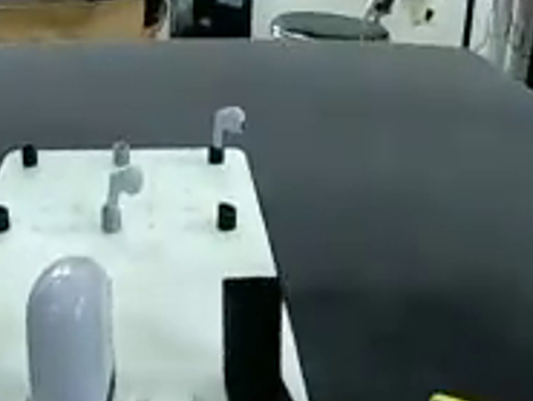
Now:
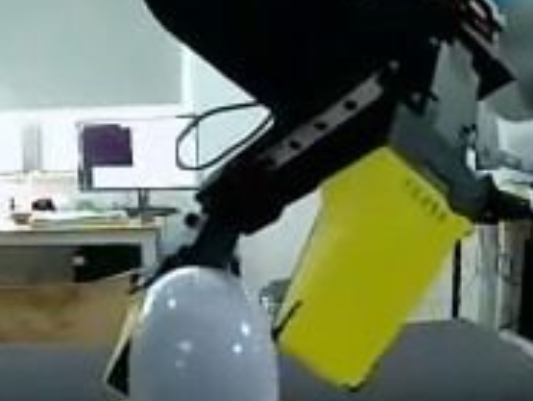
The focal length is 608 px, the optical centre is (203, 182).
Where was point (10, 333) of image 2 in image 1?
[23, 53]
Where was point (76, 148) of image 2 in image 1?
out of view
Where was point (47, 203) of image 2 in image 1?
out of view
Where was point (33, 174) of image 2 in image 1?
out of view
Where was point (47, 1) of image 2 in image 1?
out of view
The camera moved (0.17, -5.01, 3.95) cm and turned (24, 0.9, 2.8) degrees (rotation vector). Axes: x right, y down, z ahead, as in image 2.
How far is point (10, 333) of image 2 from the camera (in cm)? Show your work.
Same point in image 1: (23, 53)
Lens distortion: too large to triangulate
Depth by eye ≈ 134.7 cm
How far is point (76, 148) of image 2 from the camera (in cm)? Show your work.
Same point in image 1: out of view, so can't triangulate
Depth by eye ≈ 275.4 cm
